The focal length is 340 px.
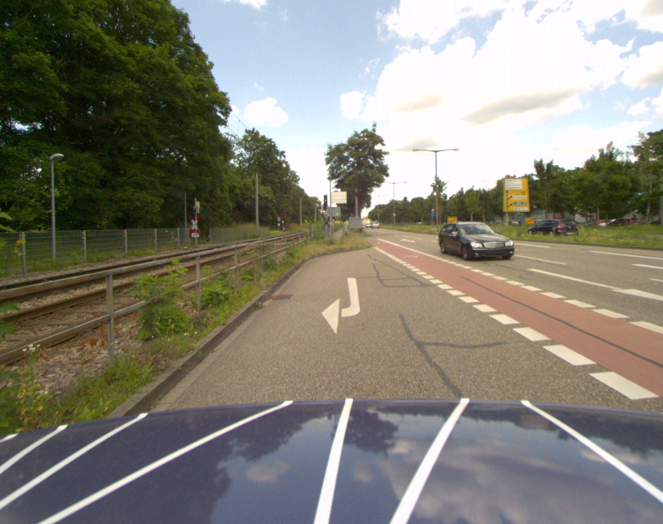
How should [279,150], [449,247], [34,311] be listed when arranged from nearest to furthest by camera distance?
[34,311] < [449,247] < [279,150]

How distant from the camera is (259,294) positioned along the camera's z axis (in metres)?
7.76

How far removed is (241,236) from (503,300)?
30.5 meters

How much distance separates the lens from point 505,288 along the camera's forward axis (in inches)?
309

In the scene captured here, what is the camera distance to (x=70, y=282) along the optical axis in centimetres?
1087

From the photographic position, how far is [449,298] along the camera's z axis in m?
7.24

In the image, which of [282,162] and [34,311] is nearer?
[34,311]

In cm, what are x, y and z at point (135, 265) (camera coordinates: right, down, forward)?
(-759, 7, 1394)

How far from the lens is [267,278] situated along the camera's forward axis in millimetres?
8557

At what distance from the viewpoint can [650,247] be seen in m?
13.4

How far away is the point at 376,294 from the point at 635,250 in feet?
43.4

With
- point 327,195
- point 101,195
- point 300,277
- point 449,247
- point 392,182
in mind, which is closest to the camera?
point 300,277

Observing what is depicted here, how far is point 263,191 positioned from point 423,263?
47163 millimetres

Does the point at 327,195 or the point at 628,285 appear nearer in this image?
the point at 628,285

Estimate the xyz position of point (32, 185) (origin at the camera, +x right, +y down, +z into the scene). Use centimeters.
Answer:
(-1327, -348, 1585)

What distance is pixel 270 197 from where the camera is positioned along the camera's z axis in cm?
5615

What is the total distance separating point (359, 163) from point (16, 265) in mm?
31901

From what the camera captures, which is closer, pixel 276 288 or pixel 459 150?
pixel 276 288

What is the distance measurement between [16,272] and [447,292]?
43.0ft

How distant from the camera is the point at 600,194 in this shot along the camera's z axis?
30.9 meters

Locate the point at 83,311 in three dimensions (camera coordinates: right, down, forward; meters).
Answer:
(-4.84, 0.94, 7.19)

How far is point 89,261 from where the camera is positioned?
14502mm

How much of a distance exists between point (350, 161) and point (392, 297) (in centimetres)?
3408
